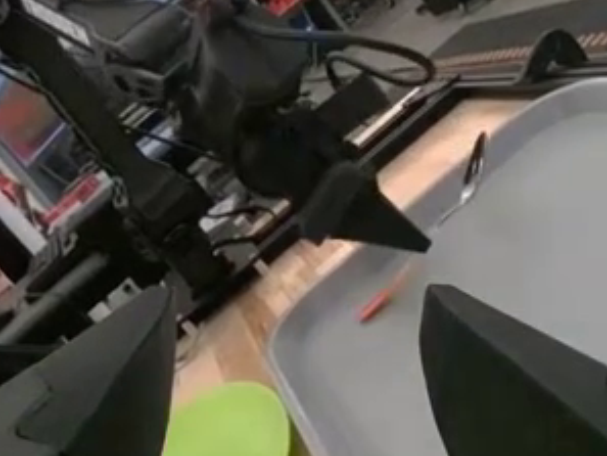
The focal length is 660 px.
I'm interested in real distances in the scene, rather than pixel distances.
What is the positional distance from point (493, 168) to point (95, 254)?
81.6 centimetres

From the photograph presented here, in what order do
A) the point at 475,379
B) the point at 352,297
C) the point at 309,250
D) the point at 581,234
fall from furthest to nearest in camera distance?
the point at 309,250 → the point at 352,297 → the point at 581,234 → the point at 475,379

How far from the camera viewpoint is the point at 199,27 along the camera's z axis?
43.0 centimetres

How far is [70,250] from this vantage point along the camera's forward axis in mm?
1232

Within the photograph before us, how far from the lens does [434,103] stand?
862 millimetres

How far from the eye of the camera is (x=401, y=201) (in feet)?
2.363

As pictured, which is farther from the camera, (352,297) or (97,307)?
(97,307)

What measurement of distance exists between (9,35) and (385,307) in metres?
0.446

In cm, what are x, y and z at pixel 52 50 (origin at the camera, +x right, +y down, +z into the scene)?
(-25.8, -18.2, 65.0)

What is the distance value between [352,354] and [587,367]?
442 mm

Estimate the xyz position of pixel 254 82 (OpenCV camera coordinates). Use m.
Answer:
(-0.032, -0.093, 0.419)

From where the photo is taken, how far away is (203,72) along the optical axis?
0.439m

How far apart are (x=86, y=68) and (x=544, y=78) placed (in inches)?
18.98

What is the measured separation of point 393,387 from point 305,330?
0.476 ft

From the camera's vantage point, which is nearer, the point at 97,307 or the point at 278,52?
the point at 278,52

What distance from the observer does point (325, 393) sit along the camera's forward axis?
19.20 inches

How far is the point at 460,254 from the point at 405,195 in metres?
0.200

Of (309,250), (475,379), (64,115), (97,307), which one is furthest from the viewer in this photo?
(97,307)

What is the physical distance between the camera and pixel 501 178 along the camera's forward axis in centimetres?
59.9

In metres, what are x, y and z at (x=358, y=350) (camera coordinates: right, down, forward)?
(0.040, 0.093, 0.514)

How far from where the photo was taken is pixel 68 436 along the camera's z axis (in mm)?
63

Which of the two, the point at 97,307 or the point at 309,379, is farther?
the point at 97,307

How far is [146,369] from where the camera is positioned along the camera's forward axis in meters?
0.090
